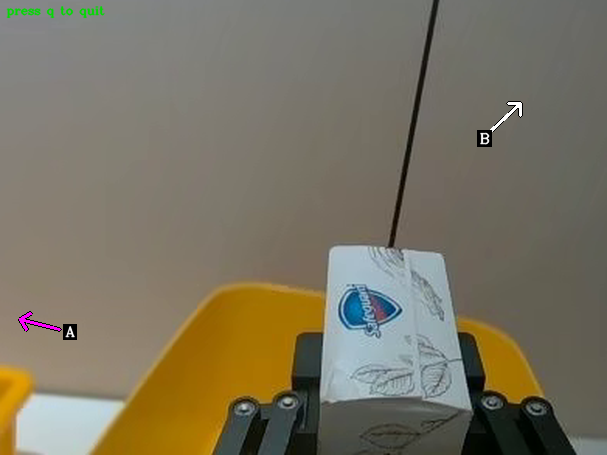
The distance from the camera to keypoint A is 45 cm.
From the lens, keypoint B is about 41 cm away.
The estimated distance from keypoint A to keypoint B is 39 cm.
